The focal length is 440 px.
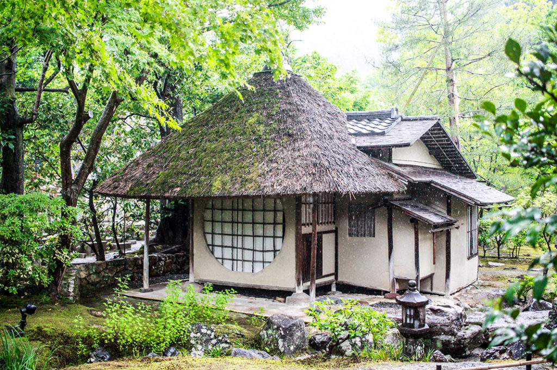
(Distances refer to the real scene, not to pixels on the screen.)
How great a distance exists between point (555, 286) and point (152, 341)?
8153mm

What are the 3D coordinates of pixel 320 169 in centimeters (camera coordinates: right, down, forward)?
(78, -29, 830)

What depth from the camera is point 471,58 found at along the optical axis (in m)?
20.8

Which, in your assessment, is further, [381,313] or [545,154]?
[381,313]

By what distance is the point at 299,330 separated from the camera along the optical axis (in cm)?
673

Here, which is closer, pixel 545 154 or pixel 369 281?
pixel 545 154

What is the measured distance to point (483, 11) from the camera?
1708cm

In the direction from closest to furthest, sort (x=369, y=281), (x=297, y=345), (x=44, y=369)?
(x=44, y=369), (x=297, y=345), (x=369, y=281)

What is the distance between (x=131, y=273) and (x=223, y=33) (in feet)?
24.0

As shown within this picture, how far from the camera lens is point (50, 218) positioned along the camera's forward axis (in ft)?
26.3

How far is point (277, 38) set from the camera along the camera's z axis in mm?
6309

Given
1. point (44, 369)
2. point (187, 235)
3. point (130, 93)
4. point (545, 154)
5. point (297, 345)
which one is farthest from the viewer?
point (187, 235)

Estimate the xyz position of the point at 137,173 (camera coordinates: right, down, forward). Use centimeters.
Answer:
(-329, -27, 1034)

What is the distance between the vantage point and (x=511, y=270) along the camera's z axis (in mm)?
14383

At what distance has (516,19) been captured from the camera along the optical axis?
71.0ft

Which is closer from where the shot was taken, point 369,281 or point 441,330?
point 441,330

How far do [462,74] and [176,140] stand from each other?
19.2 m

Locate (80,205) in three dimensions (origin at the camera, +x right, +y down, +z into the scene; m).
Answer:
(-4.97, 0.50, 11.07)

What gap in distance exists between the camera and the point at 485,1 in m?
16.8

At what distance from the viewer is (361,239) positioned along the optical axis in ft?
33.8

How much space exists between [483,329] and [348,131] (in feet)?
32.2

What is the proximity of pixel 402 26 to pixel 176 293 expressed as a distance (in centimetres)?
1618

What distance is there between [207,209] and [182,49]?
187 inches
